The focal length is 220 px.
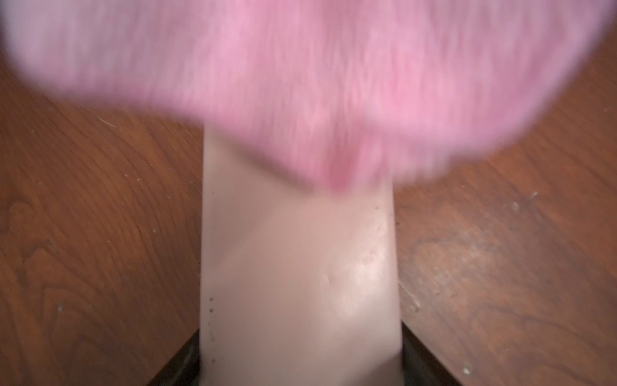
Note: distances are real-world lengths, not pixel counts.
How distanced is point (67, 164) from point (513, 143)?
24.5cm

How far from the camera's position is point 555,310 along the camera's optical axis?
0.094 metres

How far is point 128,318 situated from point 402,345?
0.428ft

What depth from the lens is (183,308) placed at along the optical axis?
0.108 meters

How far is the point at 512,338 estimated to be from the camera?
0.308ft

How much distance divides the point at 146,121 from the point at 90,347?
117 millimetres

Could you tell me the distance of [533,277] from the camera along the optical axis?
9.6cm

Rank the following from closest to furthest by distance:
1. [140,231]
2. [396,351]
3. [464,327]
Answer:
1. [396,351]
2. [464,327]
3. [140,231]

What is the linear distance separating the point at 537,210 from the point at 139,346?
202 millimetres

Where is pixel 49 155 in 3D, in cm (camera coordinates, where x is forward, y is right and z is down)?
(13.1, -15.5, -2.3)

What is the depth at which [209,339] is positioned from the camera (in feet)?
0.220

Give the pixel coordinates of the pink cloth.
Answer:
[301,83]

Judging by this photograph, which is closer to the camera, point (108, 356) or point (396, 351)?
point (396, 351)

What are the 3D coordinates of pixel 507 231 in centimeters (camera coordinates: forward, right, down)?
(10.0, 9.4, 1.5)

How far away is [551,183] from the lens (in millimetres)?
101

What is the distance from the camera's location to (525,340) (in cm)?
9.3

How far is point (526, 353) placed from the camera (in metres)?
0.093

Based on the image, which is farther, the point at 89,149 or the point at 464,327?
the point at 89,149
